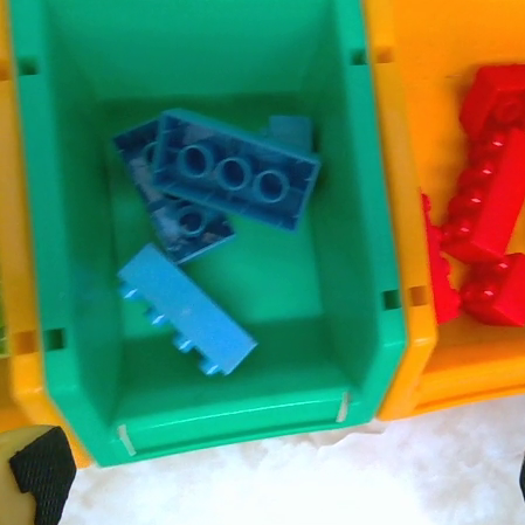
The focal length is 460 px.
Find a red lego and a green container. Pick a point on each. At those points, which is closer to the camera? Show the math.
Red lego: at (501, 292), depth ≈ 21.9 cm
Green container: at (101, 64), depth ≈ 19.4 cm
Compare the depths: 19.4 < 21.9
Closer: green container
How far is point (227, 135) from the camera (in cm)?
18.0
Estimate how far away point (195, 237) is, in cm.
21.1
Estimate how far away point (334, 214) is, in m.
0.20
